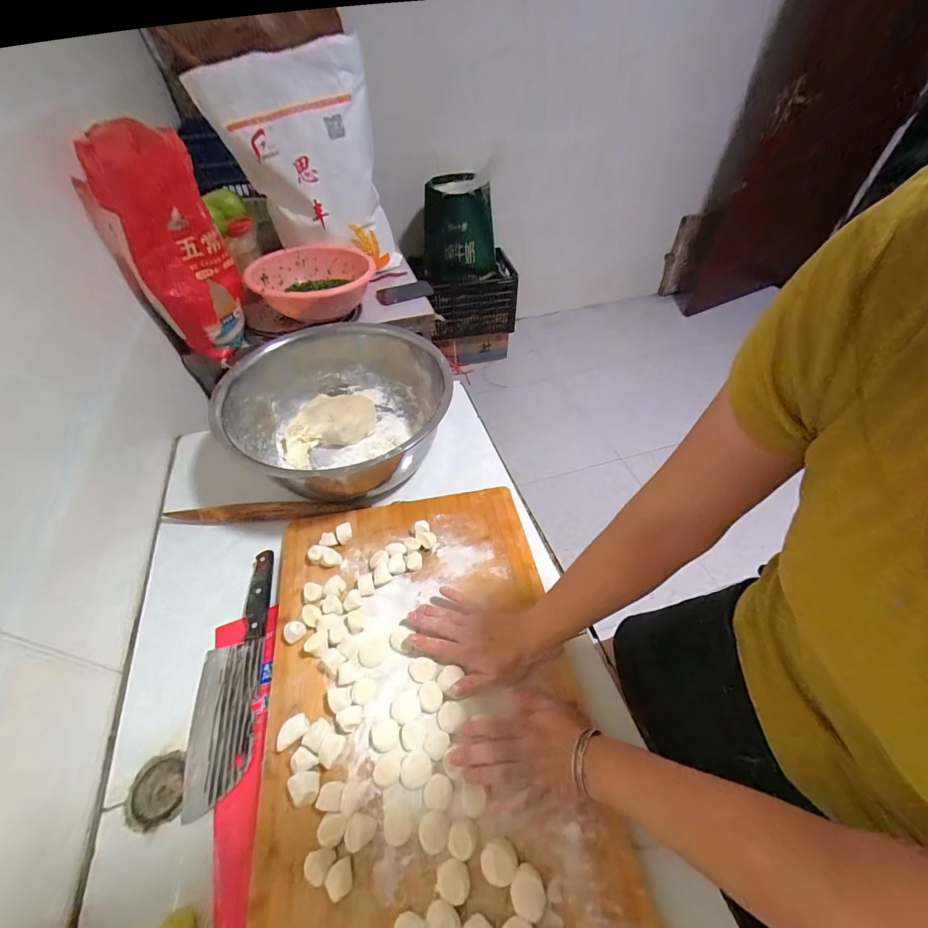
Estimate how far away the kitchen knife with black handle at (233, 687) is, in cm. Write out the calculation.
Opposite edges: (258, 555), (219, 800)
Physical size ~ 32.4 cm
Apparent size = sqrt((258 - 219)**2 + (800 - 555)**2) = 248 px
Focal length ~ 390 px
Distance from the camera = focal length * physical size / apparent size = 390 * 32.4 / 248 = 51.0 cm
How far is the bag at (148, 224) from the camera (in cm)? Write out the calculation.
Opposite edges: (107, 120), (226, 360)
Physical size ~ 56.2 cm
Apparent size = sqrt((226 - 107)**2 + (360 - 120)**2) = 268 px
Distance from the camera = focal length * physical size / apparent size = 390 * 56.2 / 268 = 81.8 cm
